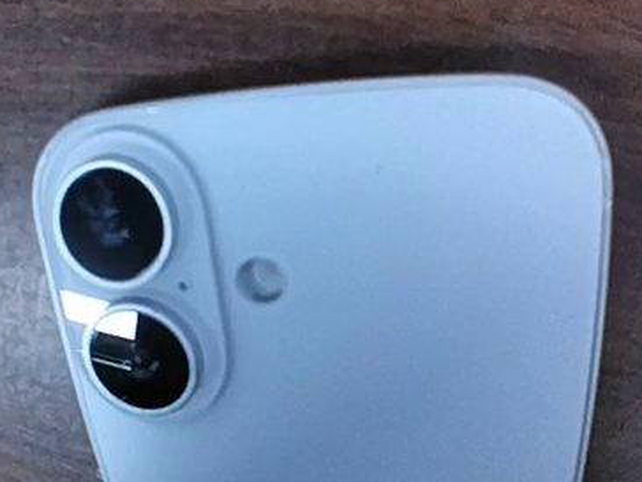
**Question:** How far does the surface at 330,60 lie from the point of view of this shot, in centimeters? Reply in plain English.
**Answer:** The camera is separated from the surface at 330,60 by 6.9 cm.

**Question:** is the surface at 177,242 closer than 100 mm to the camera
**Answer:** yes

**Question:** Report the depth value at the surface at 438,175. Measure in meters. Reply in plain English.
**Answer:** Measured from the camera, the surface at 438,175 is 0.065 m away.

